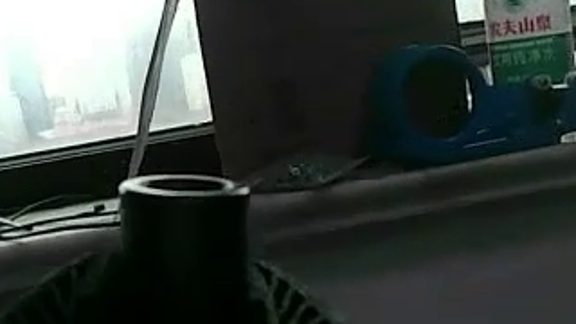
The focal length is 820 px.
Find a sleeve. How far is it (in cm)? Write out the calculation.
Position in the image: (186, 319)
Endpoints: (107, 305), (251, 312)
Size in pixels = √((251 - 107)² + (312 - 305)²) = 144 px
Actual size ≈ 2.3 cm
Depth = focal length · actual size / size in pixels = 820 · 2.3 / 144 = 13.1 cm
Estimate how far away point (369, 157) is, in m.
0.572
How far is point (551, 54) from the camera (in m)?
0.599
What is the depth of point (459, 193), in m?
0.553
